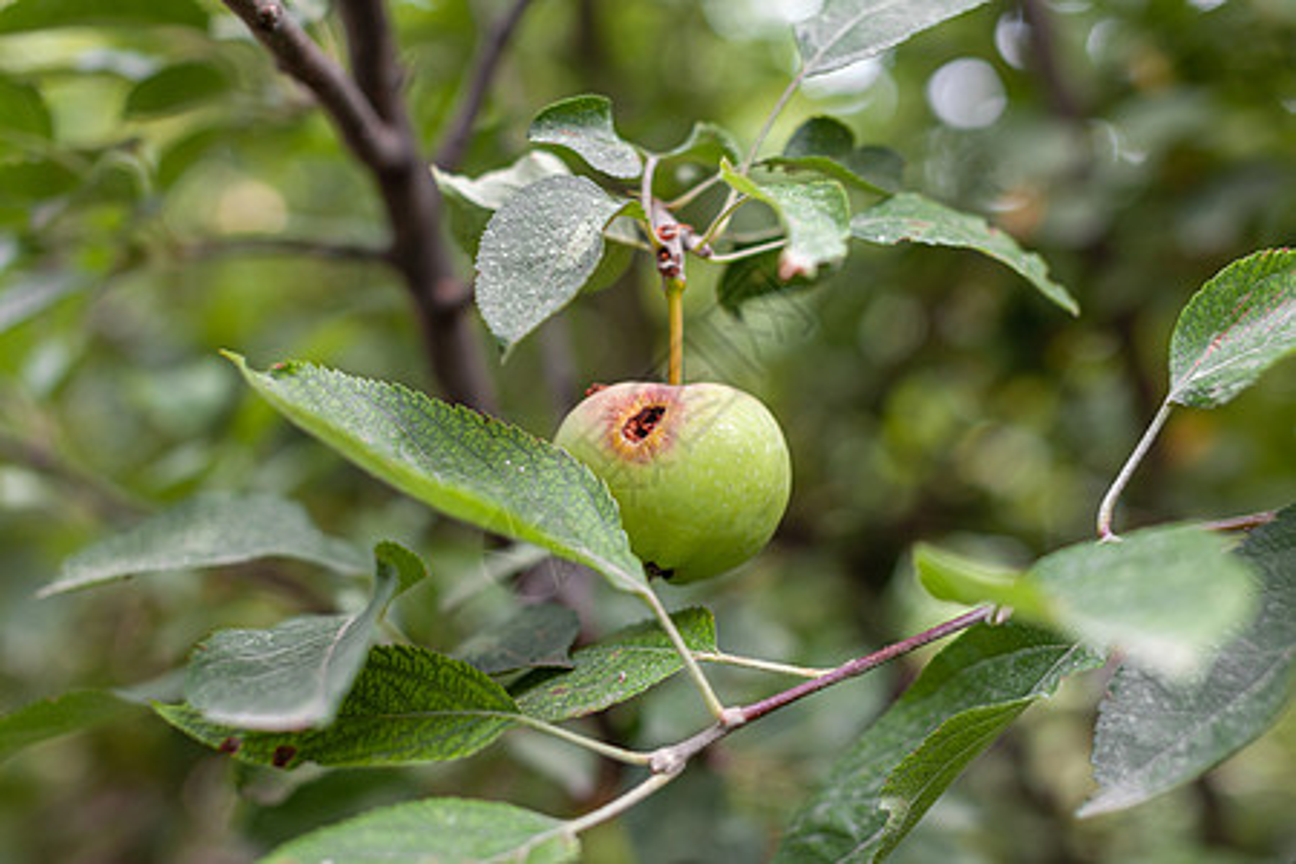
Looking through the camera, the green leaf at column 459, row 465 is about twenty-six centimetres away.
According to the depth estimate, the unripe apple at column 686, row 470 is twenty-eight centimetres from the camera.
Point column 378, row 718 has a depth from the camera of twenty-seven centimetres.
